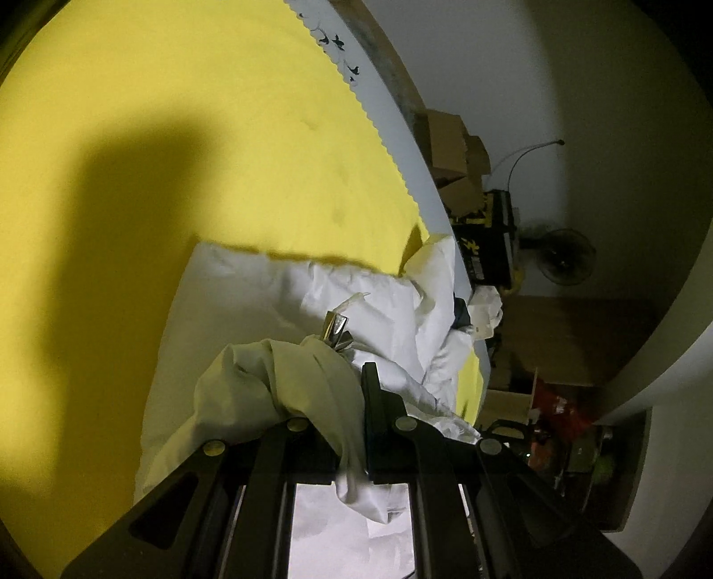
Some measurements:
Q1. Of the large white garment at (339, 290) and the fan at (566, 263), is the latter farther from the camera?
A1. yes

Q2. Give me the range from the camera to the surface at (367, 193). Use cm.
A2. 25.8cm

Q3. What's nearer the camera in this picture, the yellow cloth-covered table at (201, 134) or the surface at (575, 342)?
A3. the yellow cloth-covered table at (201, 134)

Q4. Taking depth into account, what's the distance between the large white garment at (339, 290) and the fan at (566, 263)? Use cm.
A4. 179.5cm

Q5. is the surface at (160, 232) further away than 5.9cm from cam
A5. yes

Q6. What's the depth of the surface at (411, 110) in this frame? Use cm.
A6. 111.6cm

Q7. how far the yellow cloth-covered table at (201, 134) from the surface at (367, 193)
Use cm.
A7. 17.0cm

